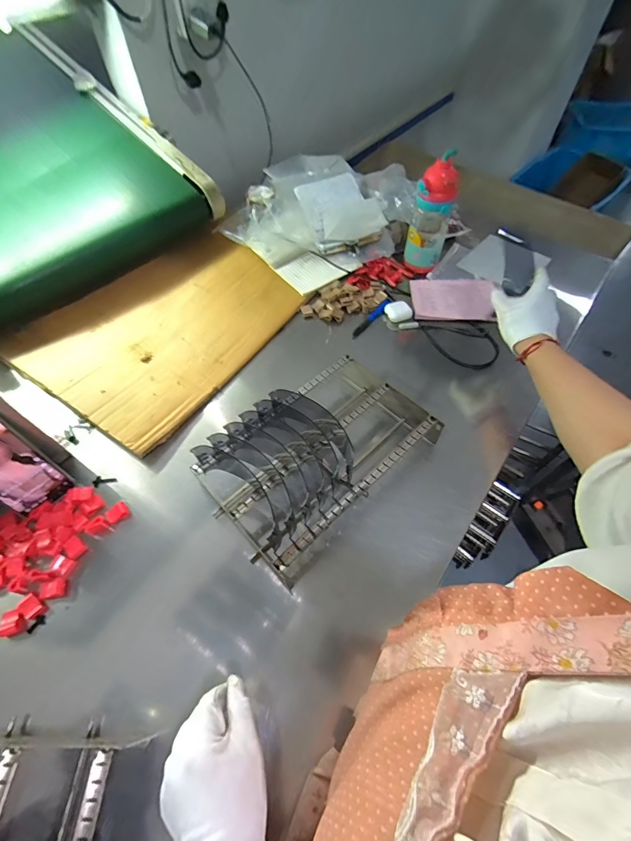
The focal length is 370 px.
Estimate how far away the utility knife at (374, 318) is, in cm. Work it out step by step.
Edges: (352, 337), (391, 299)
True span across the view ≈ 10.9 cm
Span in the image = sqrt((391 - 352)^2 + (337 - 299)^2) = 54 px
Distance = focal length * true span / span in the image = 370 * 10.9 / 54 = 74.7 cm
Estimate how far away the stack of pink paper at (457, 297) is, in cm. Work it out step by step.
Edges: (411, 299), (491, 299)
True span across the view ≈ 16.7 cm
Span in the image = 491 - 411 = 80 px
Distance = focal length * true span / span in the image = 370 * 16.7 / 80 = 77.2 cm
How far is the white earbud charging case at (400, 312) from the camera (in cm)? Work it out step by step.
Edges: (384, 312), (412, 312)
True span across the view ≈ 5.8 cm
Span in the image = 412 - 384 = 28 px
Distance = focal length * true span / span in the image = 370 * 5.8 / 28 = 76.6 cm
